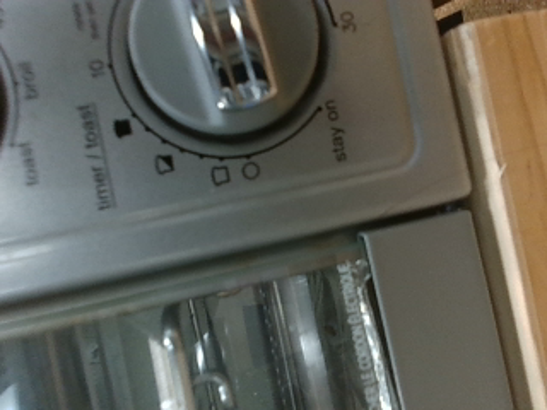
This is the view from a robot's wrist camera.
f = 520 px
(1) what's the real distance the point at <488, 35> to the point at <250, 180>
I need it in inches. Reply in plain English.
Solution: Roughly 2.2 inches in a straight line.
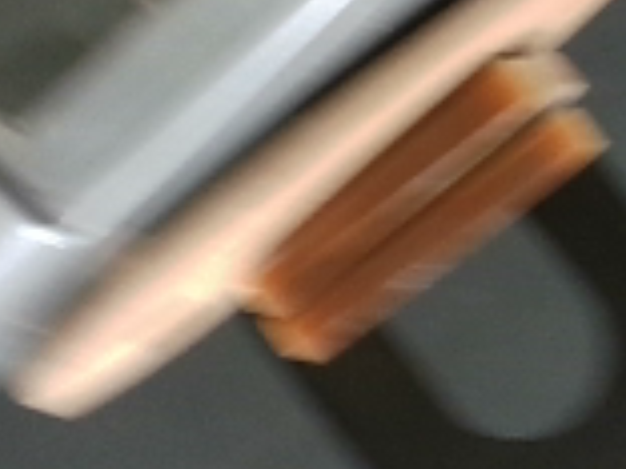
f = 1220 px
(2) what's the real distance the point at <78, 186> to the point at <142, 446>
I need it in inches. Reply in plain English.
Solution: Roughly 15.5 inches in a straight line.
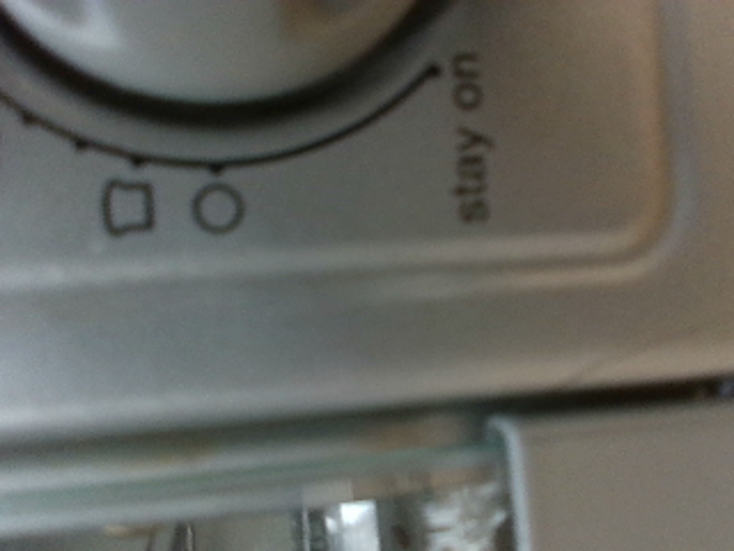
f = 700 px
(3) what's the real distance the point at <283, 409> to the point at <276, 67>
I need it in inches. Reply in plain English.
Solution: Roughly 0.9 inches in a straight line.
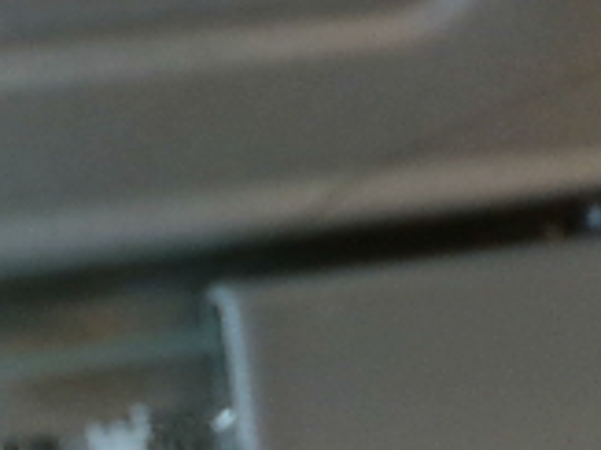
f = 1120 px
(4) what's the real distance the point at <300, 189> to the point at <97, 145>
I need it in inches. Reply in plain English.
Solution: Roughly 0.4 inches in a straight line.
